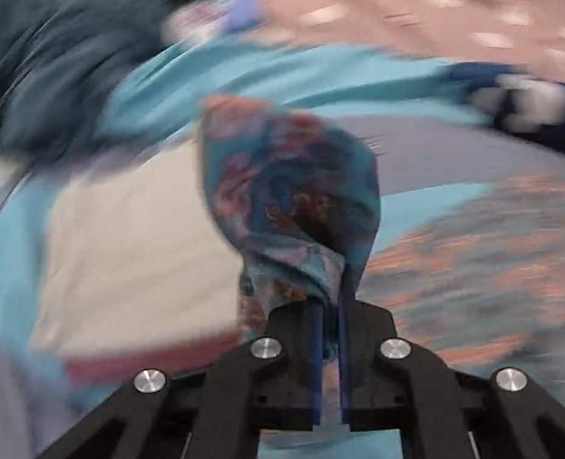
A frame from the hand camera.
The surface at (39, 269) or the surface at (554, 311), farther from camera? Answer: the surface at (39, 269)
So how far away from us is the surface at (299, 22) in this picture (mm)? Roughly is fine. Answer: 752 millimetres
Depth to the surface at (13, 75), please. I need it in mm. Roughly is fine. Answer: 529 millimetres
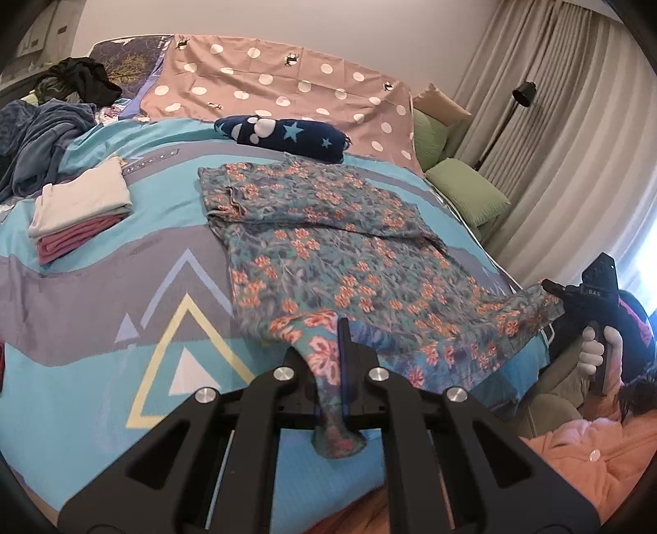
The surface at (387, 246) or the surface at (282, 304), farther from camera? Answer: the surface at (387, 246)
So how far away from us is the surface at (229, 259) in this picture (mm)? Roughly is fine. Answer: 268 millimetres
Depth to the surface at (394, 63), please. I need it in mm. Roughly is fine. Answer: 1209 millimetres
